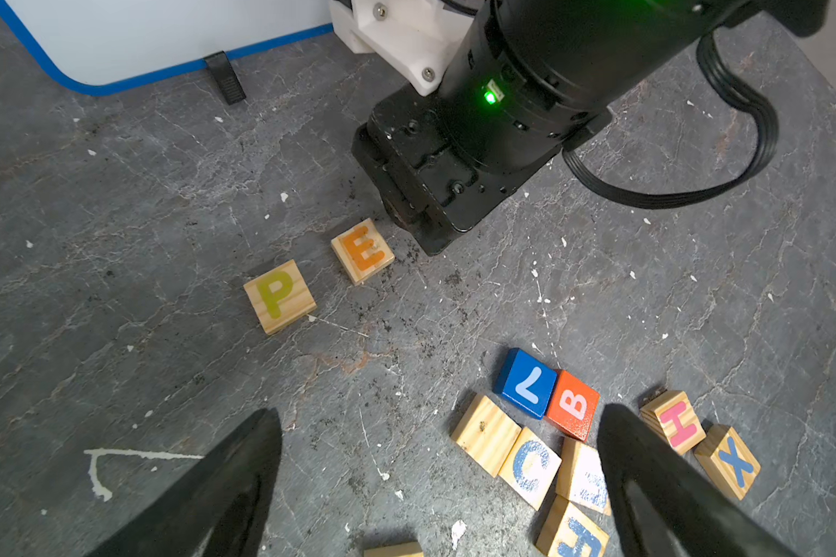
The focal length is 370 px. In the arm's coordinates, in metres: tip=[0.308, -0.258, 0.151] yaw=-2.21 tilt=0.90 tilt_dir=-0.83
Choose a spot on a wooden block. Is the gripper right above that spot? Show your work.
Wooden block: pixel (280, 296)
Spot straight below the gripper: (388, 411)
Gap right in the picture ≈ -0.067 m
Gap up in the picture ≈ 0.058 m
Picture right, in the arm's axes = (cos(yaw), sin(yaw)) = (cos(-2.21), sin(-2.21)) = (-0.597, -0.803)
Picture up, in the arm's axes = (-sin(yaw), cos(yaw)) = (0.803, -0.597)
Move = gap right × picture right + gap up × picture up = -0.067 × (-0.597, -0.803) + 0.058 × (0.803, -0.597) = (0.087, 0.019) m
Target = tip + move = (0.308, -0.258) + (0.087, 0.019) = (0.395, -0.239) m
Length of the move = √(0.087² + 0.019²) = 0.089 m
Lined up (within 0.02 m)? 0.089 ≥ 0.02, so no
